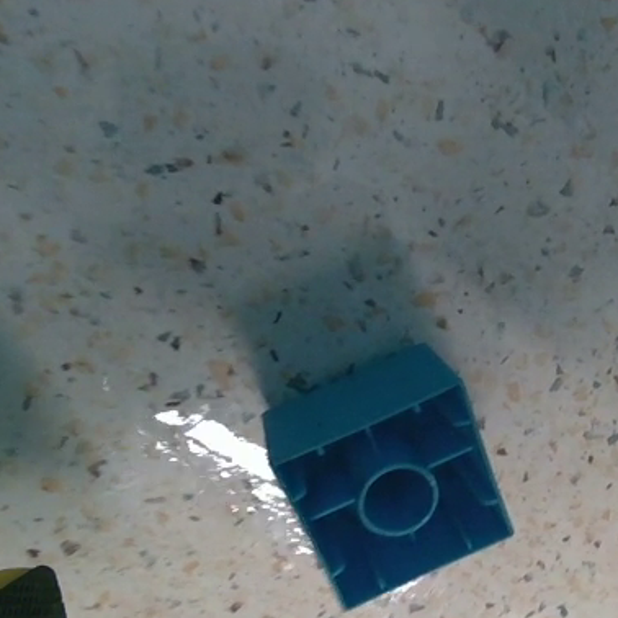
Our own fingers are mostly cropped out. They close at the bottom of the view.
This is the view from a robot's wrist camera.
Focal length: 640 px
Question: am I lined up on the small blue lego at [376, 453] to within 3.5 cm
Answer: yes

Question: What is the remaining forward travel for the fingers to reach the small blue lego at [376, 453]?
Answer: ~1.7 cm

